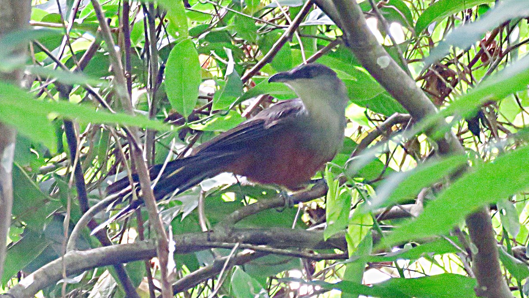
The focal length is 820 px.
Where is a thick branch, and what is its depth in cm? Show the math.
Pixel: (150, 249)
Endpoints: (10, 289), (341, 236)
Size in pixels = sqrt((341 - 10)^2 + (289 - 236)^2) = 335 px
Actual size ≈ 37.7 cm
Depth = focal length * actual size / size in pixels = 820 * 37.7 / 335 = 92.3 cm
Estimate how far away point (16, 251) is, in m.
1.01
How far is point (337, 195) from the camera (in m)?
0.86
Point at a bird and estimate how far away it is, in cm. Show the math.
Pixel: (264, 141)
Endpoints: (113, 218), (346, 103)
Size in pixels = sqrt((346 - 113)^2 + (218 - 103)^2) = 260 px
Actual size ≈ 39.3 cm
Depth = focal length * actual size / size in pixels = 820 * 39.3 / 260 = 123.9 cm
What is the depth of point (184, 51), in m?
0.90
